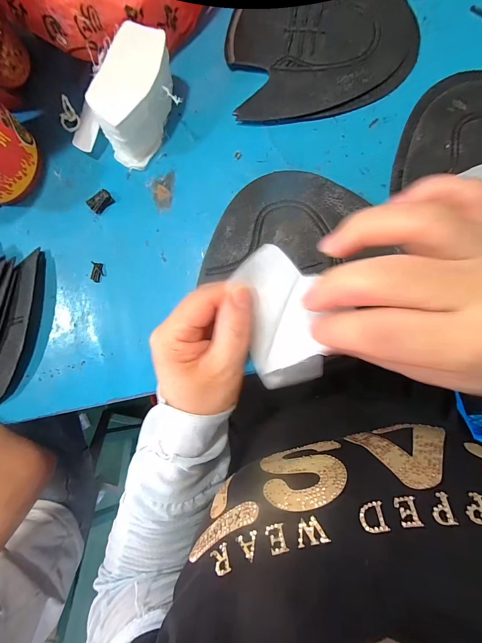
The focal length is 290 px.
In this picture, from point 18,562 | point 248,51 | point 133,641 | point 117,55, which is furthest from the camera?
point 18,562

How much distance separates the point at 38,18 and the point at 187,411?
41.1cm

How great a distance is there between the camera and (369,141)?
302 millimetres

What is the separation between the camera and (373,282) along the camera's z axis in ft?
0.40

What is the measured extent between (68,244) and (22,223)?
67mm

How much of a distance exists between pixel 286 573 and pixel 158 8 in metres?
0.48

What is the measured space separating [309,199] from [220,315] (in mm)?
164

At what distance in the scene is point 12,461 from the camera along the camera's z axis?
28.8 cm

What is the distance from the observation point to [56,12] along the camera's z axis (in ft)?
0.92

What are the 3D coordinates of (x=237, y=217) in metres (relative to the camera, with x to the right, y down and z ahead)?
(-0.003, -0.101, 0.280)

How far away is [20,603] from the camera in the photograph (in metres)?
0.39

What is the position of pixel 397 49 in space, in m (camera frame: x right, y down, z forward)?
(0.163, -0.282, 0.298)

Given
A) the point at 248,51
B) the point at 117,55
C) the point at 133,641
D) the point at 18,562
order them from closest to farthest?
1. the point at 133,641
2. the point at 117,55
3. the point at 248,51
4. the point at 18,562

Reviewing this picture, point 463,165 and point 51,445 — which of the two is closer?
point 463,165

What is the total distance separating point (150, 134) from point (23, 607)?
0.63 meters

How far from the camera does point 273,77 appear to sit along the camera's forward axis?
31.2 cm

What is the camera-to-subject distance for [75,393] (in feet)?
1.07

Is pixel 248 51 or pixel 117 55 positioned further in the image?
pixel 248 51

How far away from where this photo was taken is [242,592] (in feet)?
0.51

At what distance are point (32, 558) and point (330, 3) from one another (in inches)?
31.50

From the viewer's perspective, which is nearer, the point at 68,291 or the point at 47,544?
the point at 68,291

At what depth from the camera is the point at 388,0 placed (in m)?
0.30

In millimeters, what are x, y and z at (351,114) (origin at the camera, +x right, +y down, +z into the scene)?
(117, -218, 303)
